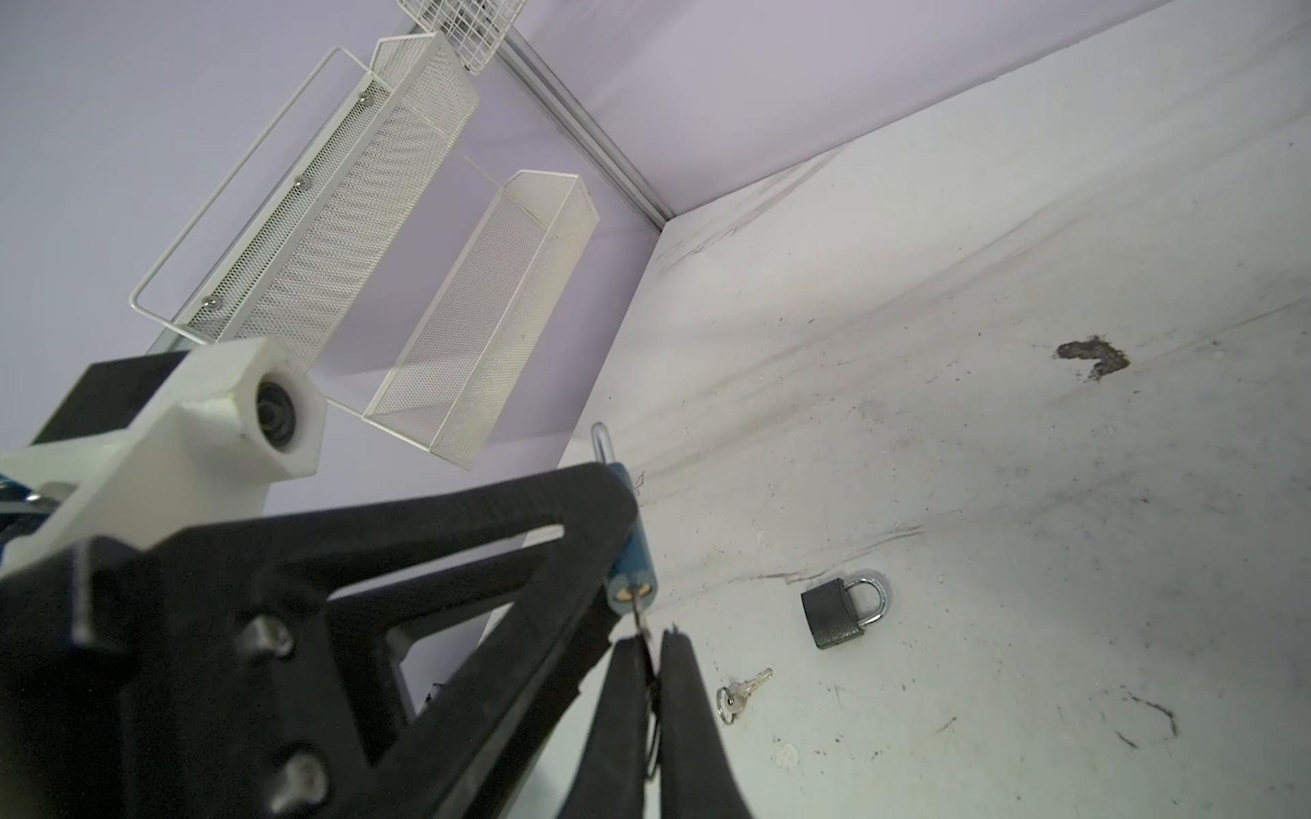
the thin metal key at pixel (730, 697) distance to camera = 0.31 m
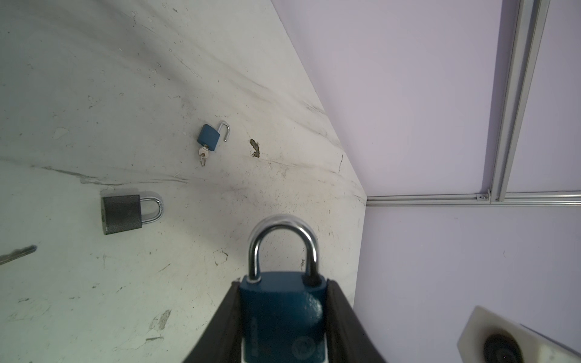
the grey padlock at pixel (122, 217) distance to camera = 0.19 m
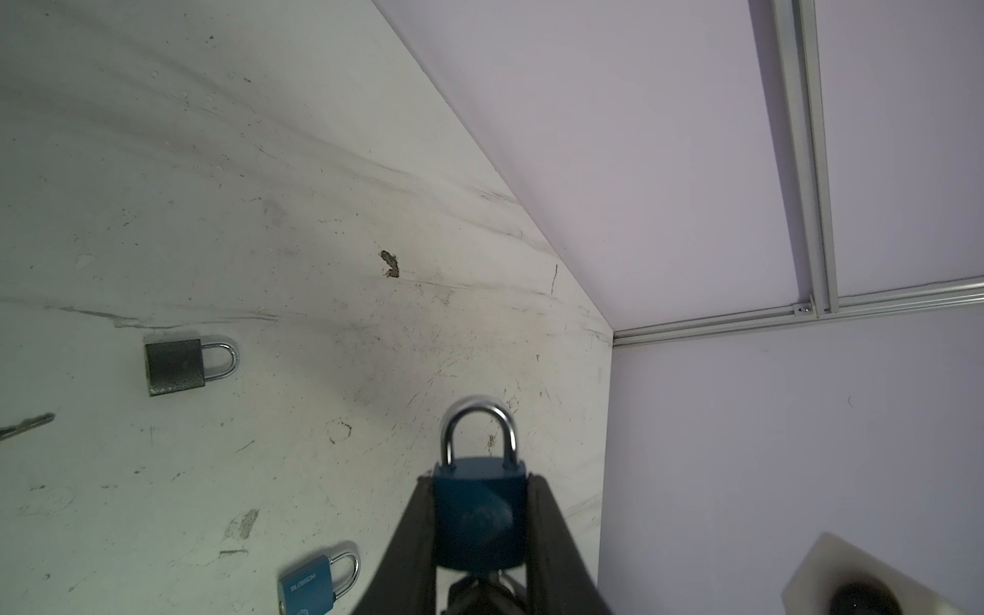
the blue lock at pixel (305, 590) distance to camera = 0.26 m
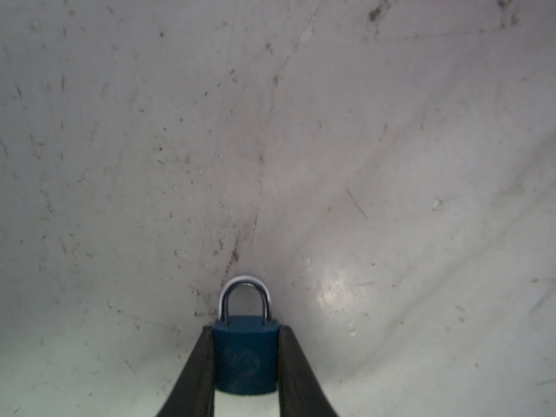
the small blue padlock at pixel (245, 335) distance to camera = 0.08 m
